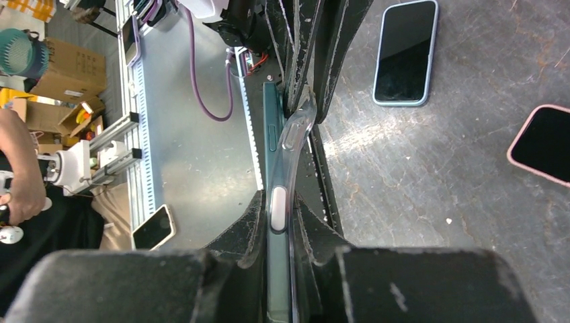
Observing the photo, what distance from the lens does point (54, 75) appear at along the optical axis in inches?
96.19

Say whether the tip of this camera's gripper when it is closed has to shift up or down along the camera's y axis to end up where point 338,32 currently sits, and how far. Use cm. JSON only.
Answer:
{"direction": "up", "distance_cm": 8.2}

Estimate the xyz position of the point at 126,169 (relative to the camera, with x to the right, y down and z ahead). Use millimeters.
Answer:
(-456, 22, 836)

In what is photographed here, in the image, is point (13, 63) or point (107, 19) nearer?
point (107, 19)

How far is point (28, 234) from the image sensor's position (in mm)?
828

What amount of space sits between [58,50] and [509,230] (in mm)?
3296

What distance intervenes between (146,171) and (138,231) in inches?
6.26

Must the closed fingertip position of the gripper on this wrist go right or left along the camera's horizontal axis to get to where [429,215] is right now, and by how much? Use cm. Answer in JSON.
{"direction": "right", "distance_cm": 20.0}

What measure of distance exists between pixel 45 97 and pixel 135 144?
2613 mm

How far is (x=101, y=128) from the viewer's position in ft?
8.185

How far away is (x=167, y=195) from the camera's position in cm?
71.2

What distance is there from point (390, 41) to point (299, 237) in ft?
1.404

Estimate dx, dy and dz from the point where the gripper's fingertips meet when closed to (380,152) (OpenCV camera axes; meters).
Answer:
(0.148, -0.032, 0.286)

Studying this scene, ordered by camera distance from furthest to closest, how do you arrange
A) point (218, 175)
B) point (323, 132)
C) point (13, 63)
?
point (13, 63) → point (218, 175) → point (323, 132)

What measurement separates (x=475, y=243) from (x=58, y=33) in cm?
465.6

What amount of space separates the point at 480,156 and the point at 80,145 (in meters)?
1.063

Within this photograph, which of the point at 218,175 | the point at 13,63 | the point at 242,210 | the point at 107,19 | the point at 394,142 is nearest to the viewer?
the point at 394,142

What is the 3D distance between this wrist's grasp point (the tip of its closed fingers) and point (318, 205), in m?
0.345

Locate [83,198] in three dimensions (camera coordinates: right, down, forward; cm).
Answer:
(-70.1, 12.6, 100.3)

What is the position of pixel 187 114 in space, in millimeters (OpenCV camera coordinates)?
(-231, -116, 697)

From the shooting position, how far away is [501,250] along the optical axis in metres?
0.345

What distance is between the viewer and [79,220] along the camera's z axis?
95.0 centimetres

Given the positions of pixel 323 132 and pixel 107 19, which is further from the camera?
pixel 107 19

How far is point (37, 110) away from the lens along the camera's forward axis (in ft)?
8.467

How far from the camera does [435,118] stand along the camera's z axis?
39.7 centimetres

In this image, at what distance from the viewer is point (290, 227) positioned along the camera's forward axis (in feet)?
0.358

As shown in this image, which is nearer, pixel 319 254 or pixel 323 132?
pixel 319 254
